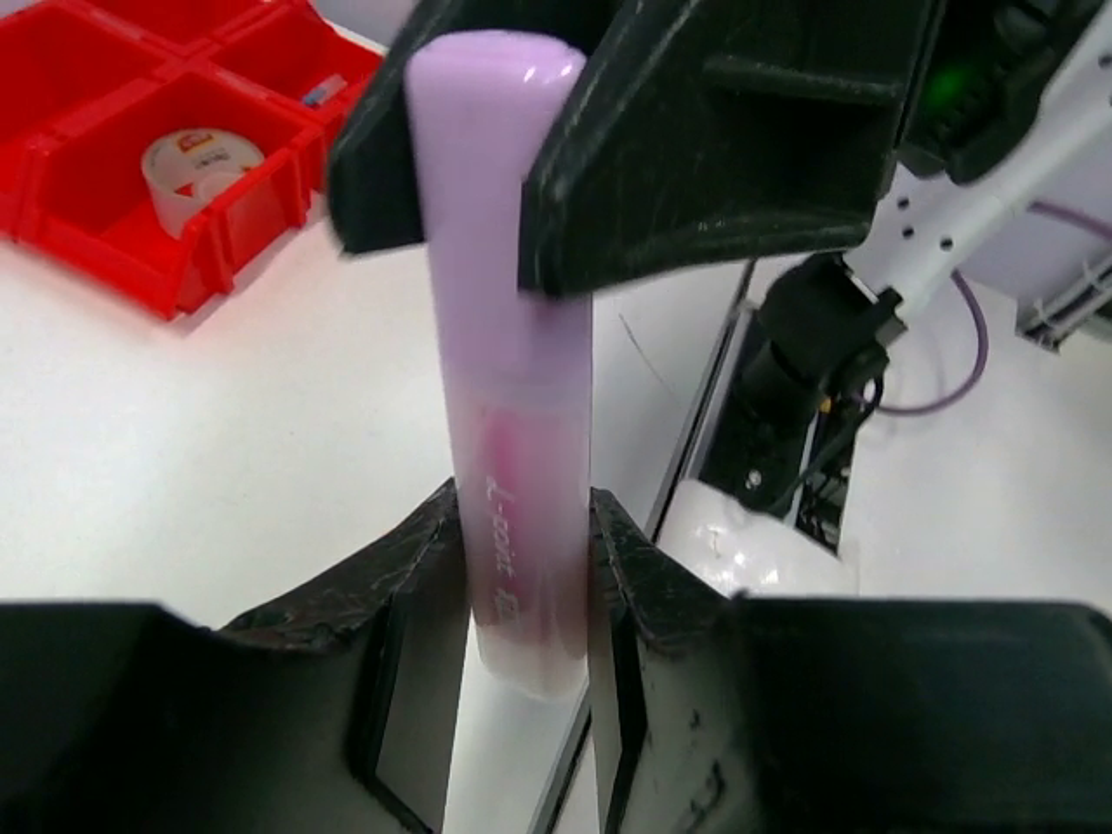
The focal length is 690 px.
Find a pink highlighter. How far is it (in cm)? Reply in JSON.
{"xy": [483, 91], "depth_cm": 7.0}
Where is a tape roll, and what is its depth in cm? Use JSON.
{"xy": [195, 164], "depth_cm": 53.2}
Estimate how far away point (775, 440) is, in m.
0.520
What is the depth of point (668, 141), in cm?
7.5
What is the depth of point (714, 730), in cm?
4.7
